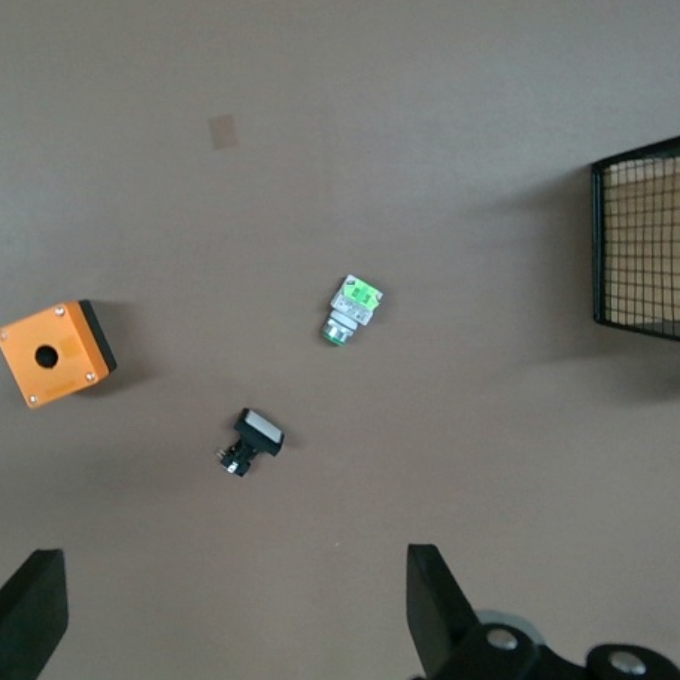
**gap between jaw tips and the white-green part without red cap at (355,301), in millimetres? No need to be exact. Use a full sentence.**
Measured at the fingertips, my distance to the white-green part without red cap at (355,301) is 400 millimeters.

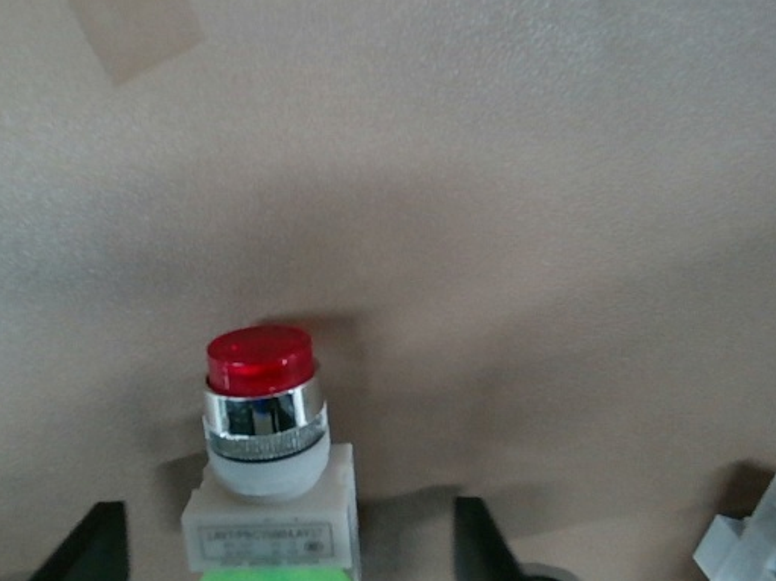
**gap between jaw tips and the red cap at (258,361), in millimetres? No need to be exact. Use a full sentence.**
Measured at the fingertips, my distance to the red cap at (258,361) is 65 millimeters.

